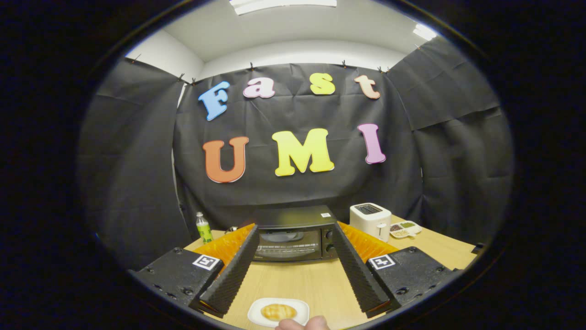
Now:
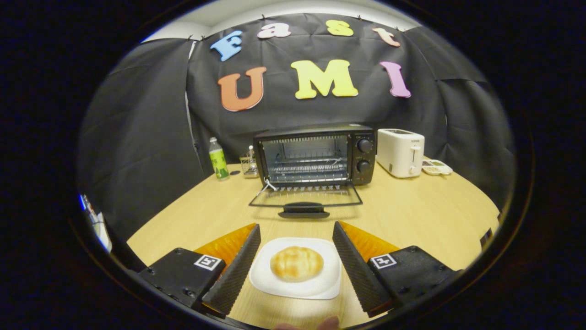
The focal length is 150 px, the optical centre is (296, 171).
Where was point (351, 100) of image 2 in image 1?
[328, 174]
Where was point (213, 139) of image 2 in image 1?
[200, 214]
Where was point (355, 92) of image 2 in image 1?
[331, 166]
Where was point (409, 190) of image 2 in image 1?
hidden
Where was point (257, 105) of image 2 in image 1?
[240, 179]
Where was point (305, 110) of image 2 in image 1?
[284, 187]
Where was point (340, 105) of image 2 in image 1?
[317, 181]
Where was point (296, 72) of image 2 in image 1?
[277, 145]
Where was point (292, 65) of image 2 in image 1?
[273, 136]
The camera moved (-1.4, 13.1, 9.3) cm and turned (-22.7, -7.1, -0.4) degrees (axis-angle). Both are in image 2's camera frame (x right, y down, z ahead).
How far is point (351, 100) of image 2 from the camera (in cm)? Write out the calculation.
Same point in image 1: (328, 174)
Lens distortion: too large to triangulate
Depth ≈ 68.6 cm
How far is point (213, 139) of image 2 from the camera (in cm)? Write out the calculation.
Same point in image 1: (200, 214)
Lens distortion: too large to triangulate
Depth ≈ 53.8 cm
